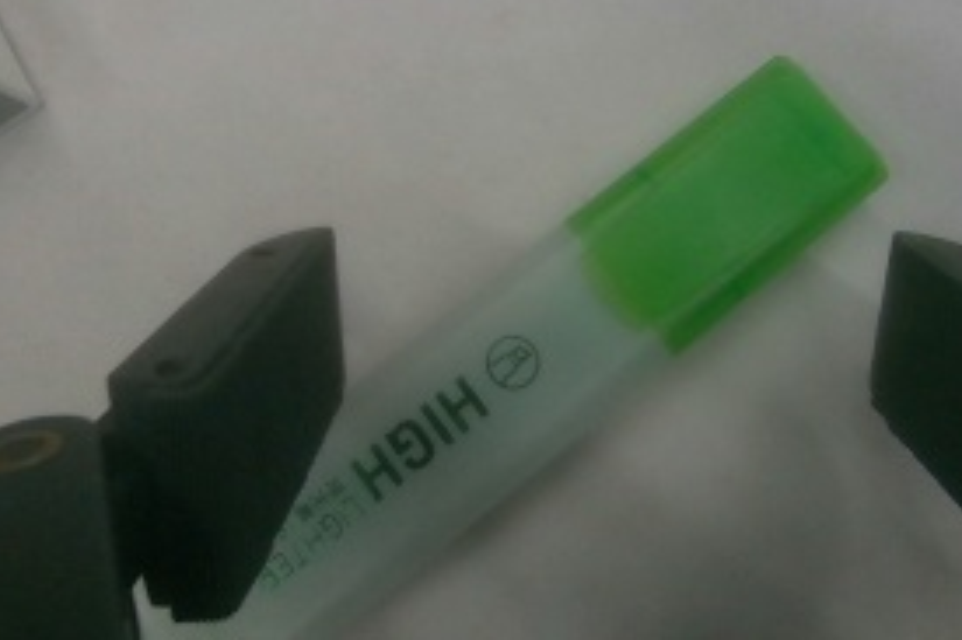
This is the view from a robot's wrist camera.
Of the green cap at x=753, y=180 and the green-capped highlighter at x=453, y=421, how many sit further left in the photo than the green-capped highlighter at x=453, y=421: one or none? None.
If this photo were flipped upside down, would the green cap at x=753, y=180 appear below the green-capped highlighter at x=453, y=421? Yes.
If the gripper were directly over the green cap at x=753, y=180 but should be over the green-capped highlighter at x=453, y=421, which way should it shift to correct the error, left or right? Left.
